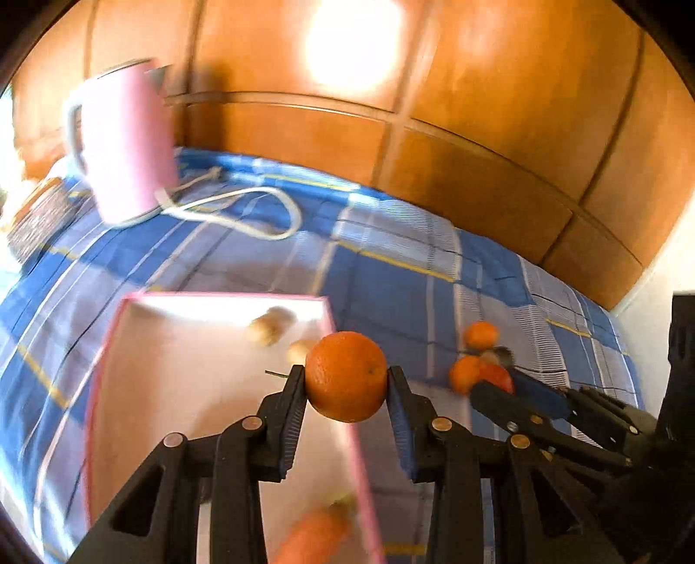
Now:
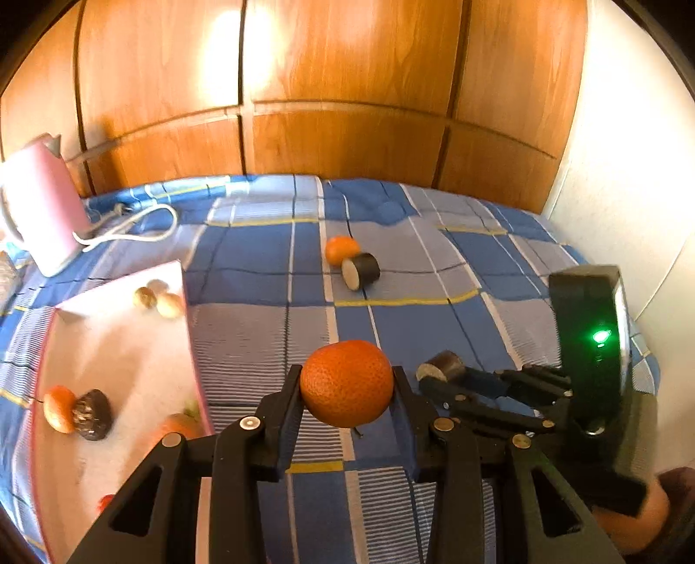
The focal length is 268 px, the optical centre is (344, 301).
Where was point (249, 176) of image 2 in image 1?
[379, 193]
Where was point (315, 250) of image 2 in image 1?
[450, 319]
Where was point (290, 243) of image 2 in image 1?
[426, 301]
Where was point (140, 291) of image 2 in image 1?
[264, 323]
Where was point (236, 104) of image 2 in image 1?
[389, 110]
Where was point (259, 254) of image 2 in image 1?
[398, 306]
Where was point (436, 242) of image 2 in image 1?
[546, 340]
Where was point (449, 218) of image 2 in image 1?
[553, 309]
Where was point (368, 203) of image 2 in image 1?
[495, 273]
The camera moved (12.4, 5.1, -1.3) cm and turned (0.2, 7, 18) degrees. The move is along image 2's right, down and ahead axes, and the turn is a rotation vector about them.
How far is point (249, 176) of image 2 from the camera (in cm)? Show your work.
Same point in image 1: (379, 193)
Lens distortion: too large to triangulate
Depth ≈ 44.1 cm
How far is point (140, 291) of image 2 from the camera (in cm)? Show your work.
Same point in image 1: (264, 323)
Lens distortion: too large to triangulate
Depth ≈ 20.8 cm
